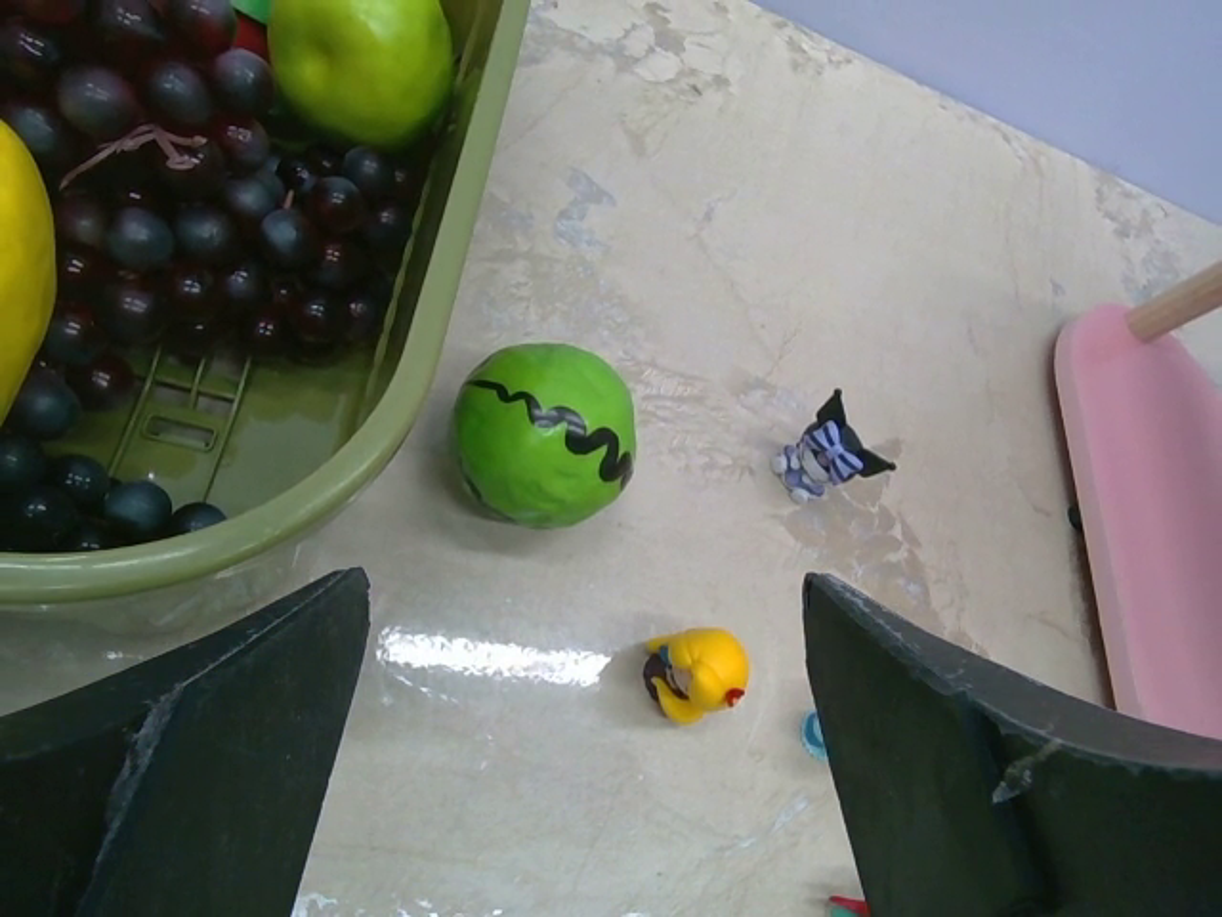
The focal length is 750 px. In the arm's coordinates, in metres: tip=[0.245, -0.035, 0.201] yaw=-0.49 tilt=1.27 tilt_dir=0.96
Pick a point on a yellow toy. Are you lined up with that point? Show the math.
Yellow toy: pixel (697, 667)
Spot straight below the gripper: (428, 691)
Offset right in the image ≈ 0.101 m
Offset up in the image ≈ 0.008 m
Image right, in the arm's axes = (cos(yaw), sin(yaw)) = (cos(-0.49), sin(-0.49)) = (0.882, -0.471)
Image up, in the arm's axes = (-sin(yaw), cos(yaw)) = (0.471, 0.882)
Move = offset right × image right + offset up × image up = 0.101 × (0.882, -0.471) + 0.008 × (0.471, 0.882) = (0.093, -0.041) m
New position = tip + move = (0.245, -0.035) + (0.093, -0.041) = (0.338, -0.076) m
Distance to move = √(0.093² + (-0.041)²) = 0.102 m
Lined up (within 0.02 m)? 0.102 ≥ 0.02, so no
